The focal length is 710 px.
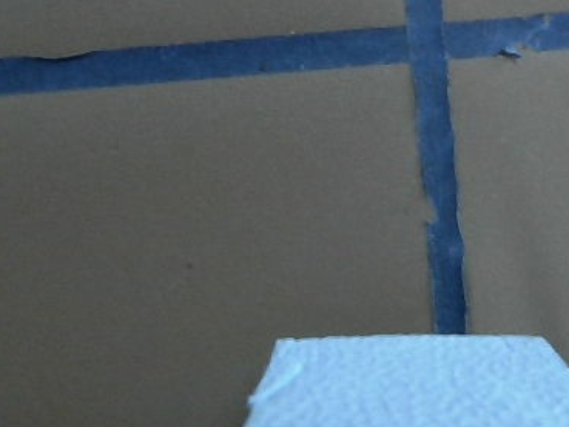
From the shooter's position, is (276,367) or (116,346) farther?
(116,346)

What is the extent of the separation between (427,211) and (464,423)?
0.234ft

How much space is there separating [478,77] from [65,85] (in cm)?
10.7

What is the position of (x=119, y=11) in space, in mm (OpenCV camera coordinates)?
(-43, -53, 187)

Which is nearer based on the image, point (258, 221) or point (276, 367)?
point (276, 367)

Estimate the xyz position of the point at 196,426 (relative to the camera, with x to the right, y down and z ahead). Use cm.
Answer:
(-2.2, 5.4, 19.0)

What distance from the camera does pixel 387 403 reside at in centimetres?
13.0

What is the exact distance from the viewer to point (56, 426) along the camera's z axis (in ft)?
0.632

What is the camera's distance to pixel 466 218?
0.183 m

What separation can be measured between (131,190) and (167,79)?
0.099 feet

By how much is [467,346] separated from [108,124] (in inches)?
4.15

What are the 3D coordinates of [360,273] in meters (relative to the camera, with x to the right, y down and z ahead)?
(0.020, 0.016, 0.186)

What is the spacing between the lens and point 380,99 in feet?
0.601

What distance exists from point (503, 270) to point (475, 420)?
0.067 meters

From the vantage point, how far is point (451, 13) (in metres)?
0.181

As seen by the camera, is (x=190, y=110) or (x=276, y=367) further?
(x=190, y=110)

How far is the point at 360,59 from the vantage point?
18.3cm

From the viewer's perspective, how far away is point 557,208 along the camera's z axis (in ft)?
0.595

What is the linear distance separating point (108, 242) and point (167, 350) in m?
0.031

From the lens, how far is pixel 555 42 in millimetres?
179

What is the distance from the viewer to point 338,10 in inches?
7.20
